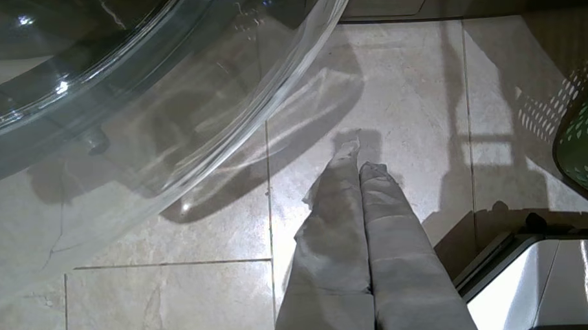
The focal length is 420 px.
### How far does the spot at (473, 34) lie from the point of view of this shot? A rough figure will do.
Maybe 27 inches.

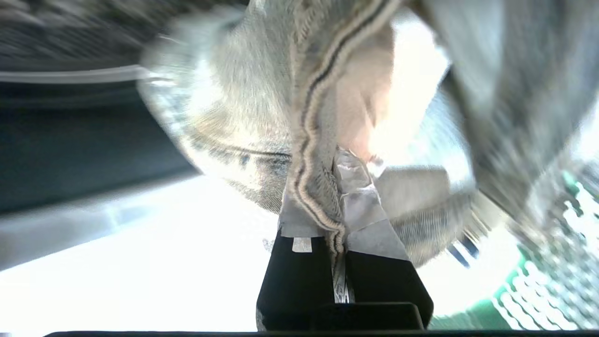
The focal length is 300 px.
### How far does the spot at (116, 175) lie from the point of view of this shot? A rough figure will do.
Maybe 9 inches.

